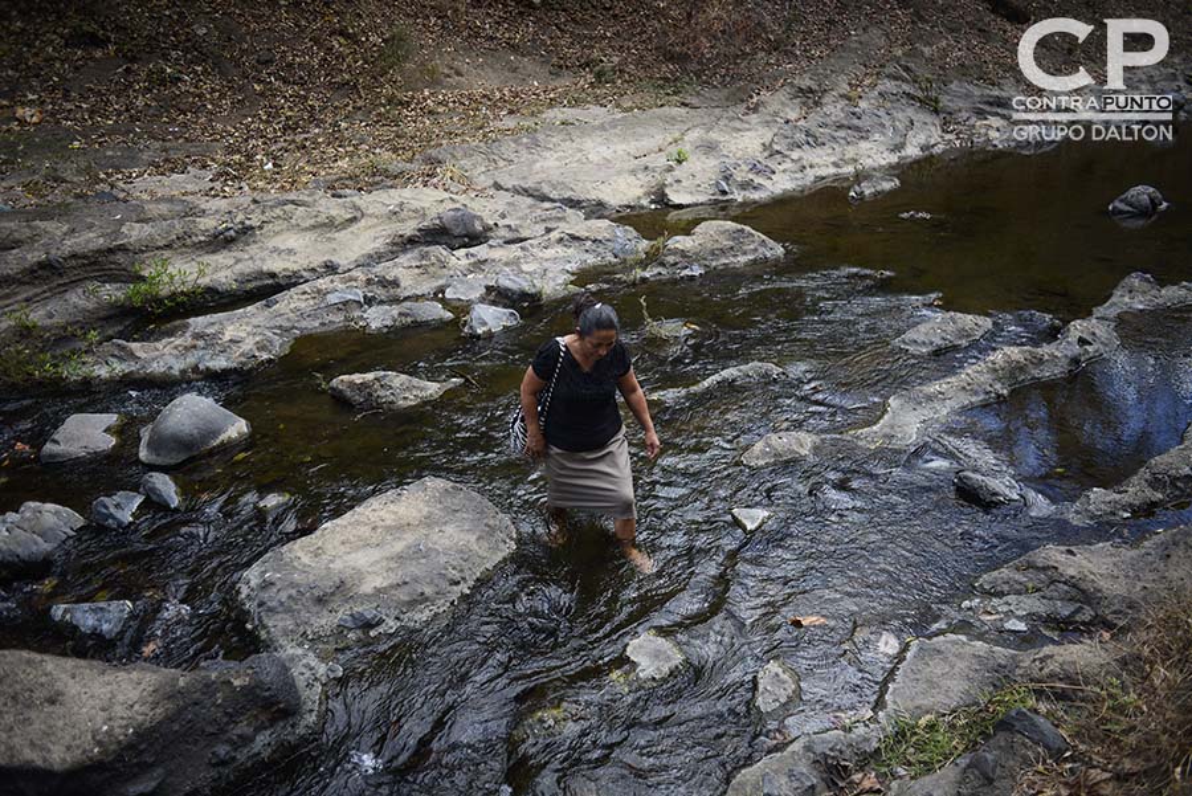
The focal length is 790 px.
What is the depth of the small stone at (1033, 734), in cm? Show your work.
Endpoints: (1001, 718), (1069, 748)
Physical span ≈ 30.8 cm
Span in pixels = √((1069 - 1001)² + (748 - 718)²) = 74 px
Distance from the camera = focal length × physical span / span in pixels = 790 × 30.8 / 74 = 328.8 cm
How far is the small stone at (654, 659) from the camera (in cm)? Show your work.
Endpoints: (634, 671), (677, 646)
Physical span ≈ 30.0 cm
Span in pixels = √((677 - 634)² + (671 - 646)²) = 50 px
Distance from the camera = focal length × physical span / span in pixels = 790 × 30.0 / 50 = 474.0 cm
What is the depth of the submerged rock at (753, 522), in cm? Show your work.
Endpoints: (730, 514), (771, 514)
Physical span ≈ 31.0 cm
Span in pixels = 771 - 730 = 41 px
Distance from the camera = focal length × physical span / span in pixels = 790 × 31.0 / 41 = 597.3 cm
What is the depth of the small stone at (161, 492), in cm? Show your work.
Endpoints: (141, 479), (181, 500)
Physical span ≈ 37.1 cm
Span in pixels = √((181 - 141)² + (500 - 479)²) = 45 px
Distance from the camera = focal length × physical span / span in pixels = 790 × 37.1 / 45 = 651.3 cm
